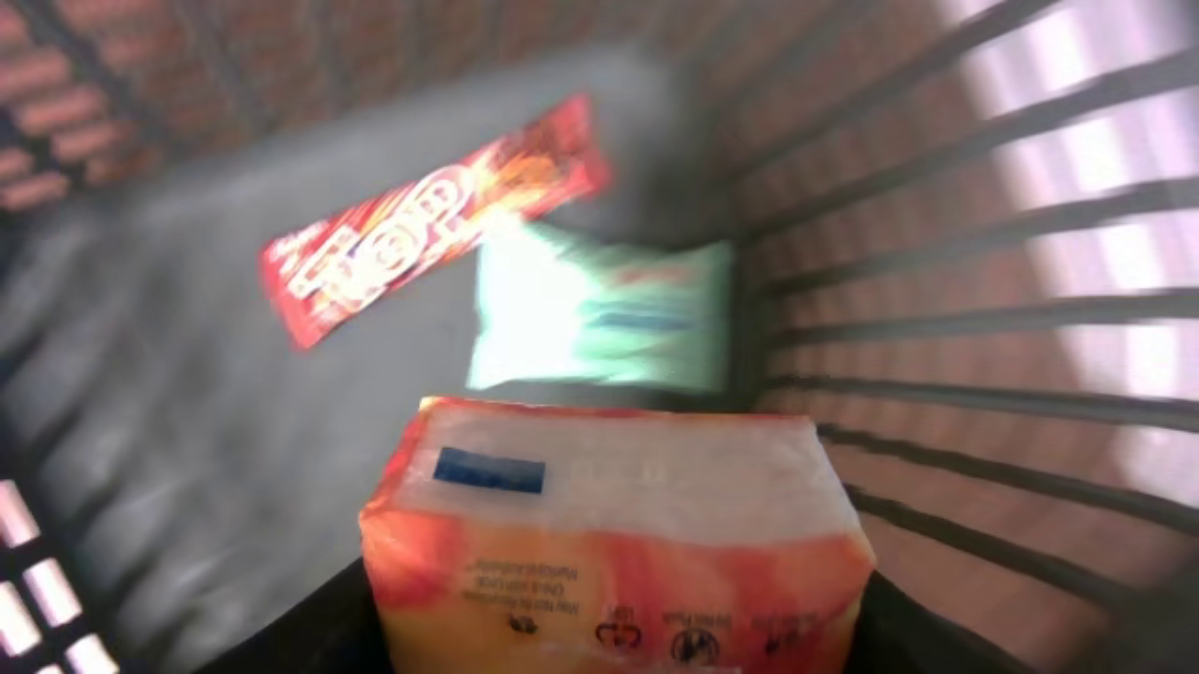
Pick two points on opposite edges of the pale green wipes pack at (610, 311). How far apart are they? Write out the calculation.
True size ≈ 13.3 cm
Endpoints: (479, 304), (726, 319)
Apparent size = sqrt((726 - 479)^2 + (319 - 304)^2) = 247 px
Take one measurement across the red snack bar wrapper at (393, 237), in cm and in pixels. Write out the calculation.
True size ≈ 18.1 cm
Endpoints: (275, 302), (591, 131)
Apparent size = sqrt((591 - 275)^2 + (302 - 131)^2) = 359 px
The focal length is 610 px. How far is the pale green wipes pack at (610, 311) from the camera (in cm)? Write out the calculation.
Distance = focal length * true size / apparent size = 610 * 13.3 / 247 = 32.8 cm
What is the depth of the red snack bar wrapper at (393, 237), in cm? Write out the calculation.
Distance = focal length * true size / apparent size = 610 * 18.1 / 359 = 30.8 cm
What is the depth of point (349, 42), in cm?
23.9
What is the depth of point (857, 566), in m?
0.063
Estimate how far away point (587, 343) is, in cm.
31.0
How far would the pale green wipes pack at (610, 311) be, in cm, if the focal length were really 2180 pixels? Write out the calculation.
Distance = focal length * true size / apparent size = 2180 * 13.3 / 247 = 117.4 cm
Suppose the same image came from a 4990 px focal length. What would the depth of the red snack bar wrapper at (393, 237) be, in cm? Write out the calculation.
Distance = focal length * true size / apparent size = 4990 * 18.1 / 359 = 251.6 cm
